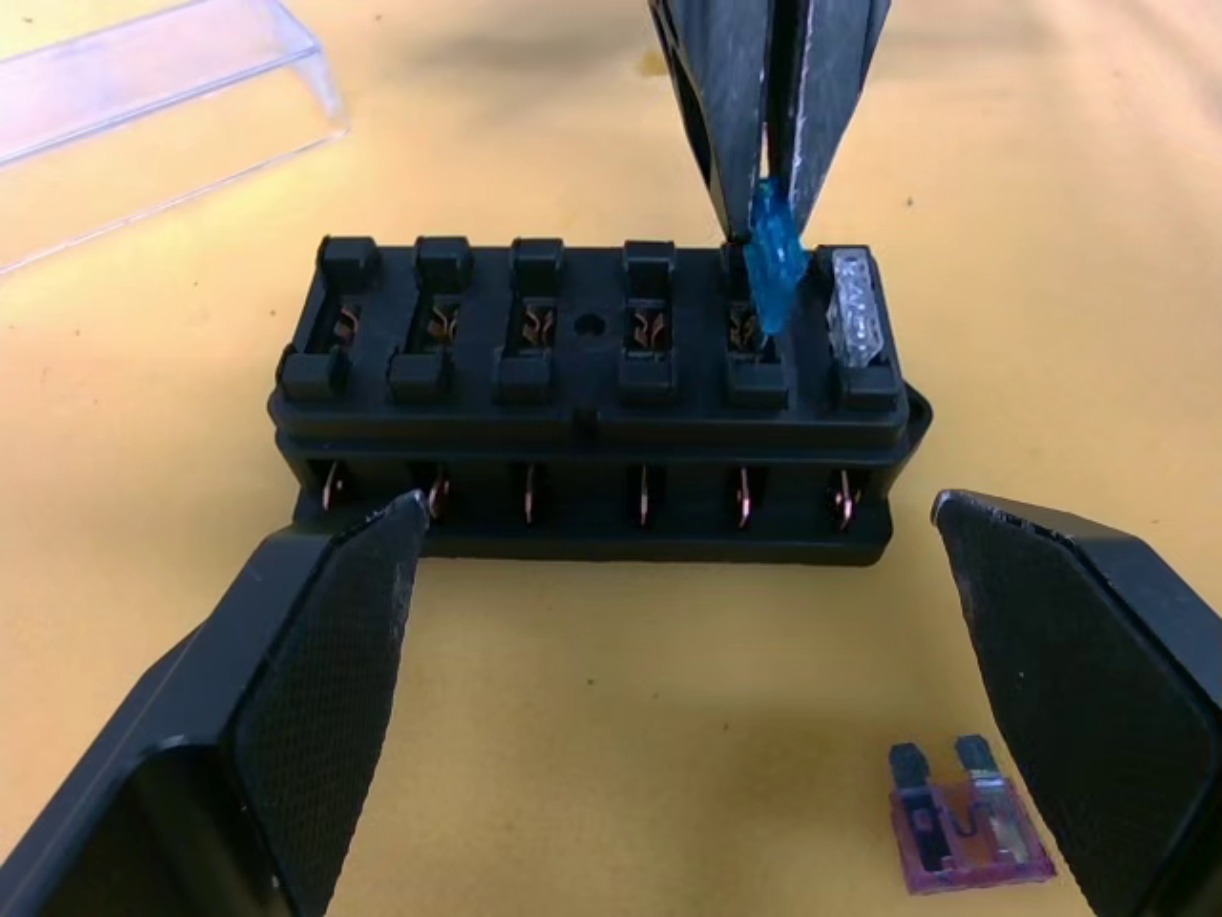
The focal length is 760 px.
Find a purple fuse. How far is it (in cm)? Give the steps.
Position in the image: (972, 841)
Edges: (895, 823), (1021, 805)
Size in the image = sqrt((1021 - 895)^2 + (823 - 805)^2) = 127 px
True size ≈ 1.6 cm
Distance = focal length * true size / size in the image = 760 * 1.6 / 127 = 9.6 cm
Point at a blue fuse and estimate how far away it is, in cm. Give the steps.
Position in the image: (774, 268)
Edges: (762, 178), (787, 319)
Size in the image = sqrt((787 - 762)^2 + (319 - 178)^2) = 143 px
True size ≈ 2.0 cm
Distance = focal length * true size / size in the image = 760 * 2.0 / 143 = 10.6 cm
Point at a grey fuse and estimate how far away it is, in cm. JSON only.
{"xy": [854, 312], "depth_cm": 10.6}
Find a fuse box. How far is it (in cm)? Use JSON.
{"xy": [589, 409], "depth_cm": 10.3}
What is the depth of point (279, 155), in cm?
18.0
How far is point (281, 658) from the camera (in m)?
0.061
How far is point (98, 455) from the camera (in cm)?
13.1
